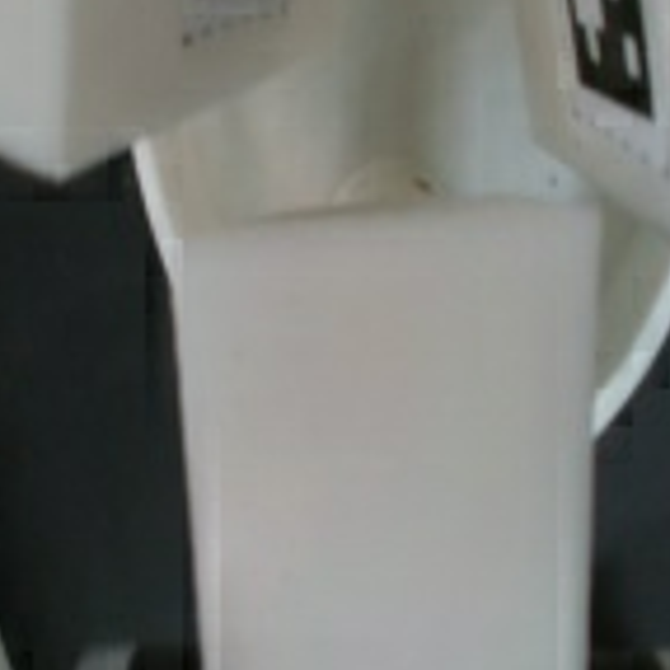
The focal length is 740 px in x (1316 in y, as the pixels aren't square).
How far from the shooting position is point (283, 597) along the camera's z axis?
0.07 m

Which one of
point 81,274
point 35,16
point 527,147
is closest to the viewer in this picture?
point 35,16

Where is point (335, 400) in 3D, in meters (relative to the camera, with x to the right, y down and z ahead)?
(0.000, 0.004, 0.070)

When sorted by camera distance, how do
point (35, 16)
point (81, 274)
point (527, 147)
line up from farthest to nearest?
point (81, 274) > point (527, 147) > point (35, 16)

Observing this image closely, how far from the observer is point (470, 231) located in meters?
0.07

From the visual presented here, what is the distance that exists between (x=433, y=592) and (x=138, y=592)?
13.5cm

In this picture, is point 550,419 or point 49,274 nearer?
point 550,419

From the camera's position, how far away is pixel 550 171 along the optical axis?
150 millimetres

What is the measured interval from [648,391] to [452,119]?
0.178ft

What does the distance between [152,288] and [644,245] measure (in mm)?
107

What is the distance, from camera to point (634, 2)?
0.288 feet

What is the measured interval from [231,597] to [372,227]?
2.5cm

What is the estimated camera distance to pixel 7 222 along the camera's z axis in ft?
0.58

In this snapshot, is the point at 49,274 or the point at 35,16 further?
the point at 49,274

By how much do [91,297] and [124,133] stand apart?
0.10m

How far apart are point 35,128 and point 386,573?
41mm

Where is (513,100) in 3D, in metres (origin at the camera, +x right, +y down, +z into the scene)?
(0.036, -0.027, 0.148)

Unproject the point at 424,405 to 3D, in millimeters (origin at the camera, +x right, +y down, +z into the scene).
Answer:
(8, 4, 70)

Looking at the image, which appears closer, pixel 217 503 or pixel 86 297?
pixel 217 503

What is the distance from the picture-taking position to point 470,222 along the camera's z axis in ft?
0.23

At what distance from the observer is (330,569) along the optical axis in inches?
2.85

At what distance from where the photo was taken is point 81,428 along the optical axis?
0.18 meters

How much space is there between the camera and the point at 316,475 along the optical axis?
0.07m
